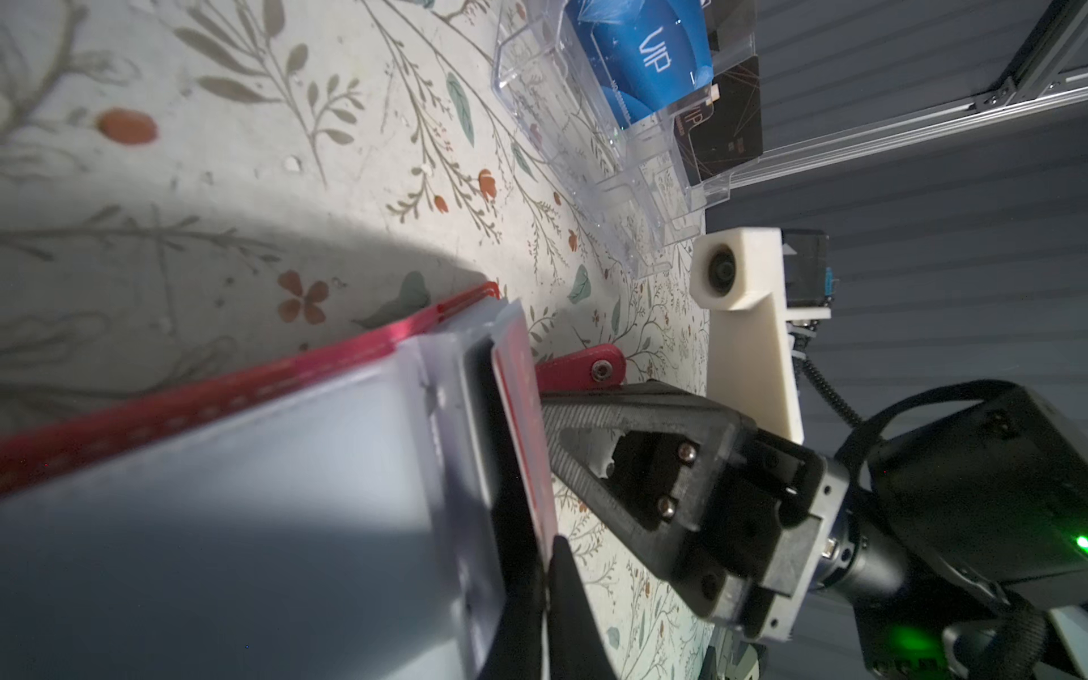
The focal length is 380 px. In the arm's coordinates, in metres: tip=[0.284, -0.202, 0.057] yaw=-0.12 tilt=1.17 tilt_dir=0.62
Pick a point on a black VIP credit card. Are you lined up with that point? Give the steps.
Black VIP credit card: pixel (719, 131)
Spot straight below the gripper: (420, 532)
Gap right in the image ≈ 0.165 m
Gap up in the image ≈ 0.212 m
Image right, in the arm's axes = (cos(yaw), sin(yaw)) = (cos(-0.12), sin(-0.12)) = (0.993, -0.120)
Image up, in the arm's axes = (-sin(yaw), cos(yaw)) = (0.120, 0.993)
Move = gap right × image right + gap up × image up = 0.165 × (0.993, -0.120) + 0.212 × (0.120, 0.993) = (0.189, 0.191) m
Goal = tip + move = (0.284, -0.202) + (0.189, 0.191) = (0.473, -0.011) m
Length of the move = √(0.189² + 0.191²) = 0.269 m
Lined up (within 0.02 m)? 0.269 ≥ 0.02, so no
